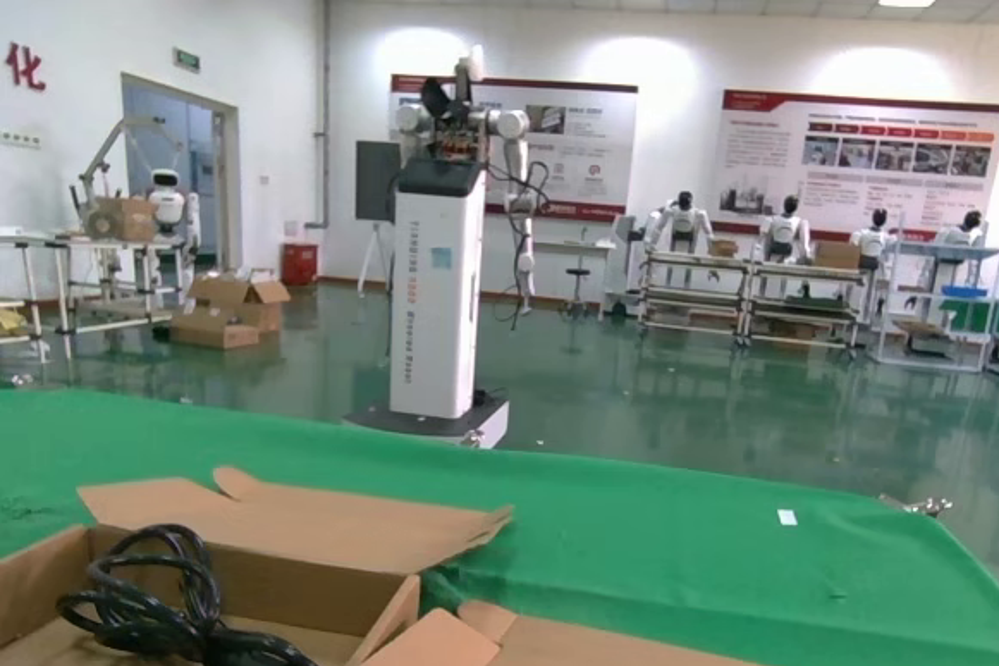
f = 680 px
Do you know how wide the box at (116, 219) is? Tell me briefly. About 26 cm, judging by the image.
